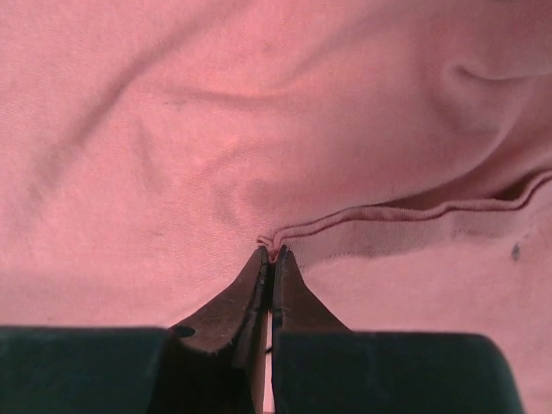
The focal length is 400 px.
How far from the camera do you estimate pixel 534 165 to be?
0.501 feet

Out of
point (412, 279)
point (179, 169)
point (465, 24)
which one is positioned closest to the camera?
point (465, 24)

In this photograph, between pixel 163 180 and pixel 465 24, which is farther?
pixel 163 180

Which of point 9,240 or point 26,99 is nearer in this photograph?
point 26,99

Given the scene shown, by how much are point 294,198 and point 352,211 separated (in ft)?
0.080

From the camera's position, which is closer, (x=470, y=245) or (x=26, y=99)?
(x=26, y=99)

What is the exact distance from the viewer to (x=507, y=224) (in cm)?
16.1

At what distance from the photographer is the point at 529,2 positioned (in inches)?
4.98

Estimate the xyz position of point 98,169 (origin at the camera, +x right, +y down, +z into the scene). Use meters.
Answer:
(-0.070, -0.015, 0.159)

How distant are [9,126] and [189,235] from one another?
0.079 m

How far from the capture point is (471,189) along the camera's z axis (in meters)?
0.159

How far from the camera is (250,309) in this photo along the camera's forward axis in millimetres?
89

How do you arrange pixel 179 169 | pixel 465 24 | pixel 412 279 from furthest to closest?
pixel 412 279 > pixel 179 169 > pixel 465 24

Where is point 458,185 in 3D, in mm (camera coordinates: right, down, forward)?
(74, -9, 158)

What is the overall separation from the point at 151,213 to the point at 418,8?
4.93 inches

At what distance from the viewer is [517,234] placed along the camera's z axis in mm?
165

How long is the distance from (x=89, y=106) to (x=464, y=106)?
13.7 centimetres

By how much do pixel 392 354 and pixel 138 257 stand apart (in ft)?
0.524

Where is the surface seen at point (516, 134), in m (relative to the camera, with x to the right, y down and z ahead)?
(0.092, -0.028, 0.148)

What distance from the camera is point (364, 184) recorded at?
0.156 meters

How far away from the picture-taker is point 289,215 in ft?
0.531

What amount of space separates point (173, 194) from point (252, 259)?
5.1 centimetres

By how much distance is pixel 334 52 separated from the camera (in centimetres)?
13.6
